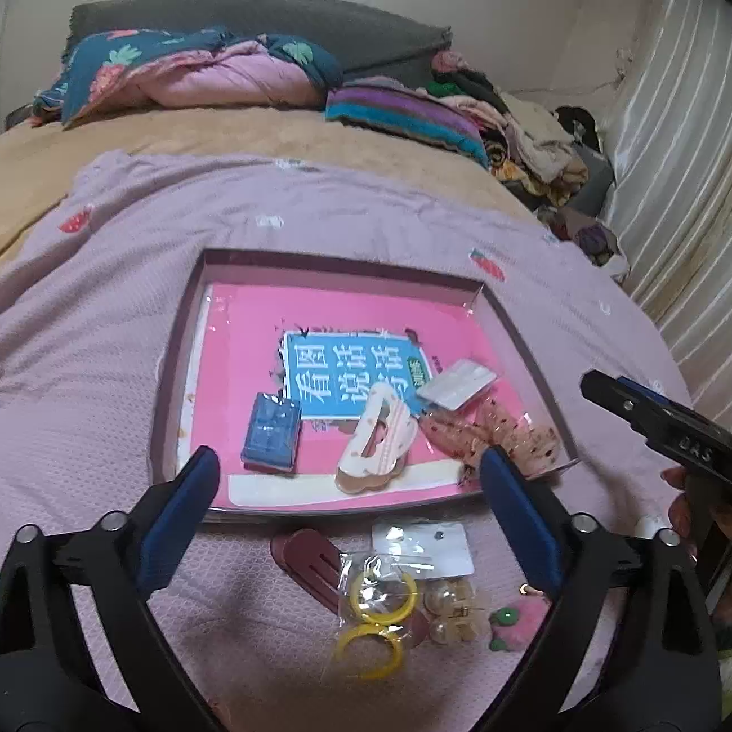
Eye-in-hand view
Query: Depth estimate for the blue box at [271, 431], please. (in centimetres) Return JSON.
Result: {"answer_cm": 20.0}
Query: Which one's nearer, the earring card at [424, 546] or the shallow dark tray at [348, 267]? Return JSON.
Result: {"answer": "earring card"}
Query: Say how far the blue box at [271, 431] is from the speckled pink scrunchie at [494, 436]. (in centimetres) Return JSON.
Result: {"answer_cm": 15.9}
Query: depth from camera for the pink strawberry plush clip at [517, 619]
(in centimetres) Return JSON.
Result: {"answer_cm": 15.1}
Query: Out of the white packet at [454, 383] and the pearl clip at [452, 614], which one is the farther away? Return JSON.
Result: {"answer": "white packet"}
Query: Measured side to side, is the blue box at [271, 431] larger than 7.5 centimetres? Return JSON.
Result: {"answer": false}
